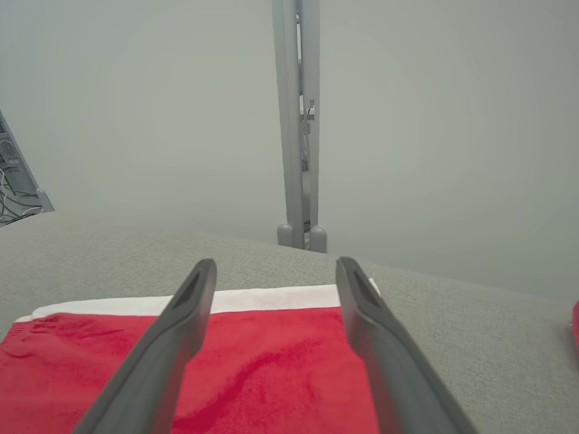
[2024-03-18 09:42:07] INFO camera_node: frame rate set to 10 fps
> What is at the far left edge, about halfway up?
It is part of a grey frame or piece of equipment with some loose cables.
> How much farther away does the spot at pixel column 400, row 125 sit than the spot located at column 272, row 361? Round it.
Roughly 31 cm.
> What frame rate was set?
10 fps
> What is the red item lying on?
A grey, textured surface.
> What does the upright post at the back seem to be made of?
It seems to be made of grey metal.
